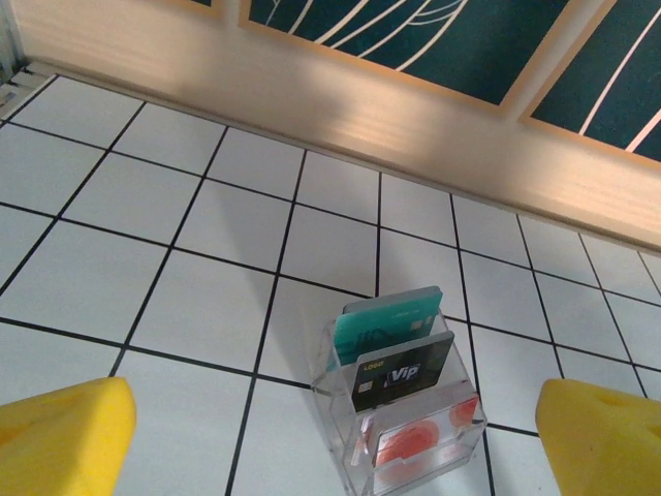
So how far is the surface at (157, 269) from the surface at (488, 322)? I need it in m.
About 0.325 m, straight-line.
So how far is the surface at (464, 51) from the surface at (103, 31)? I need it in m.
About 0.410 m, straight-line.
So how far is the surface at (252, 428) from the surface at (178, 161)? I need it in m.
About 0.288 m, straight-line.
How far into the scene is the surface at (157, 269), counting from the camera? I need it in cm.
It's roughly 35.2 cm from the lens.
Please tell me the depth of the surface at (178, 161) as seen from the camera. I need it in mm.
About 439 mm.
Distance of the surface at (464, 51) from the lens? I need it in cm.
Close to 44.8 cm.
